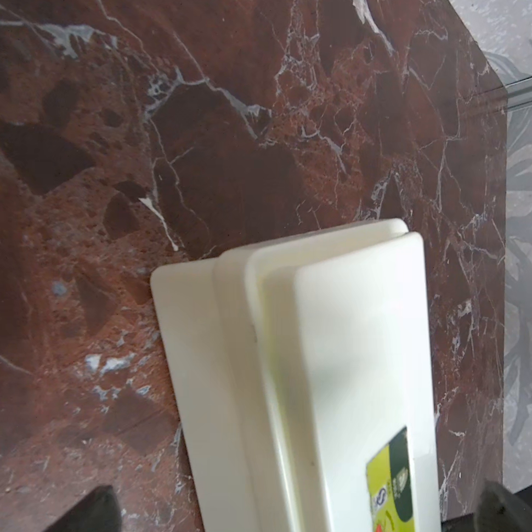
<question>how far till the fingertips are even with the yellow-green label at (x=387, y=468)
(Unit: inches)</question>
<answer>Approx. 1.3 inches.</answer>
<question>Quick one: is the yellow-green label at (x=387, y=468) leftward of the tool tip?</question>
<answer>No.</answer>
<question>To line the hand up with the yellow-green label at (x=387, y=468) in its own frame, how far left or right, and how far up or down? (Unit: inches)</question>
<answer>Right by 1.3 inches, down by 1.1 inches.</answer>
